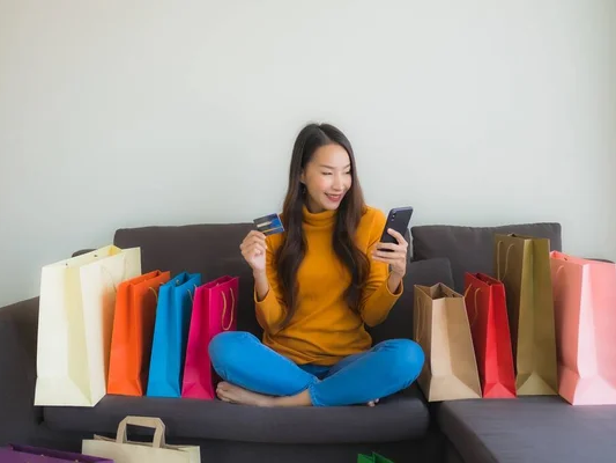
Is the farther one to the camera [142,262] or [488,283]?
[142,262]

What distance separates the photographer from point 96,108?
2295 mm

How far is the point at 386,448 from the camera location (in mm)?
1511

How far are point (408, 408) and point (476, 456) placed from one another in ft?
0.85

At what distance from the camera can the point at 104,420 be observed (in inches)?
60.7

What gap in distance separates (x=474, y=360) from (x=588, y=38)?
4.41 ft

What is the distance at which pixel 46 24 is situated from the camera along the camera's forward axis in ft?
7.53

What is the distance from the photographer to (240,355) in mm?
1526

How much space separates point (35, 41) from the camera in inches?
90.6

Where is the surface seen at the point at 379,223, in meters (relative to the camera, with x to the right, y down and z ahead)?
(0.22, -0.02, 1.81)

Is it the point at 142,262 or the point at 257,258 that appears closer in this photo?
the point at 257,258

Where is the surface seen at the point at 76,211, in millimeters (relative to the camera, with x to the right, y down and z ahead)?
(-894, -78, 2338)

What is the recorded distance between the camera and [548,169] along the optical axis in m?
2.23

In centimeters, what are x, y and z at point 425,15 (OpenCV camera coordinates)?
(43, -79, 219)

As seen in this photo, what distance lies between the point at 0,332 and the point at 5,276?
0.89 meters

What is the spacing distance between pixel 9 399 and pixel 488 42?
1928 millimetres

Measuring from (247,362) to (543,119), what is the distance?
56.5 inches

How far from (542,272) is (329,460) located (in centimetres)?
73

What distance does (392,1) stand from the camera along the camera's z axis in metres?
2.19

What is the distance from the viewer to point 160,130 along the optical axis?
7.50 ft

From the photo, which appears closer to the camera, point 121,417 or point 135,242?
point 121,417
